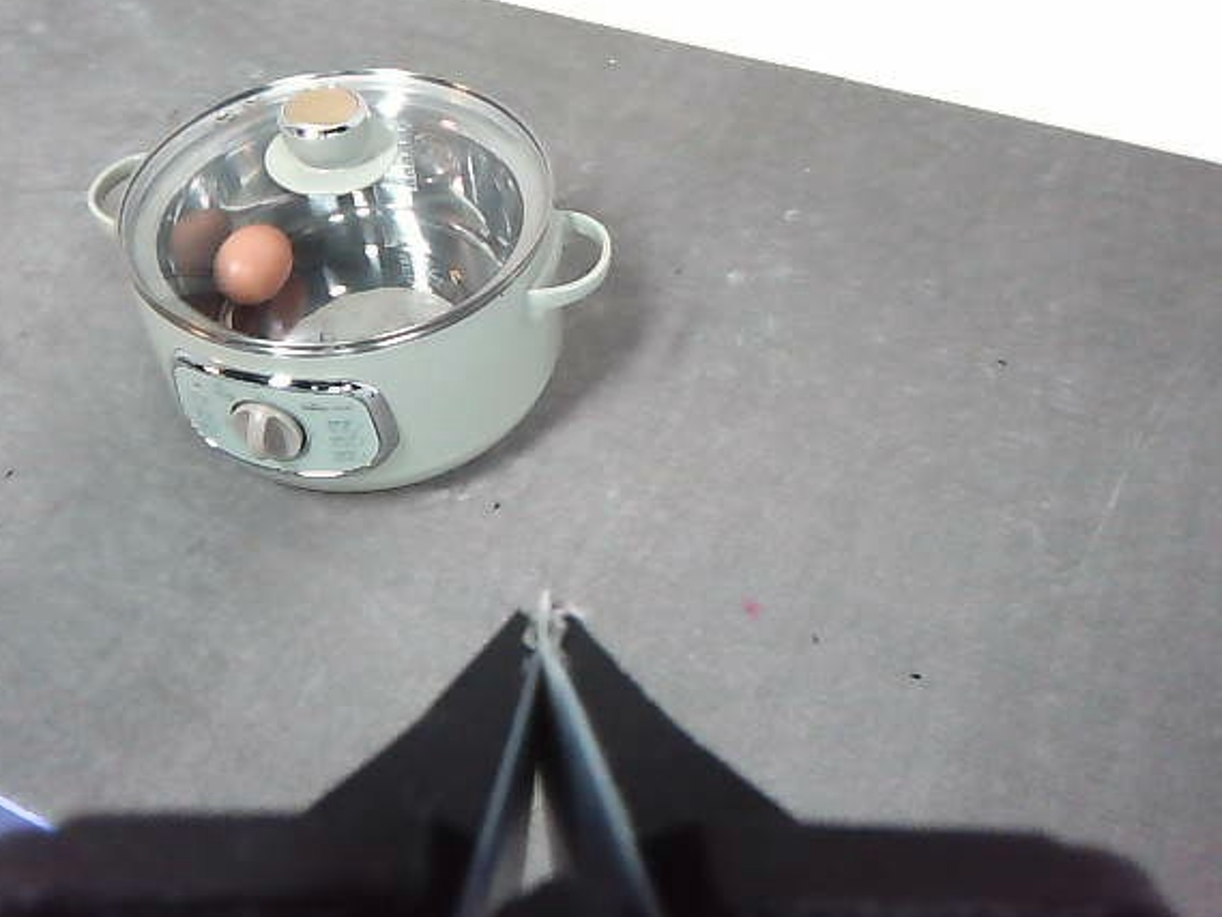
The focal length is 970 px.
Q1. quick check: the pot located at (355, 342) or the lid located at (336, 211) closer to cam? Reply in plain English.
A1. Comparing the pot located at (355, 342) with the lid located at (336, 211), the nearer to the camera is the pot.

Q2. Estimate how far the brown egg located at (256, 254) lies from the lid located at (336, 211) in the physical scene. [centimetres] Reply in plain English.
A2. The lid located at (336, 211) and the brown egg located at (256, 254) are 5.6cm apart.

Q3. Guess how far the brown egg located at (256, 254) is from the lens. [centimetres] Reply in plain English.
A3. Measured from the camera, the brown egg located at (256, 254) is 58.3cm away.

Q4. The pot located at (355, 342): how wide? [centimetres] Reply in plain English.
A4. The breadth of the pot located at (355, 342) is about 22.8cm.

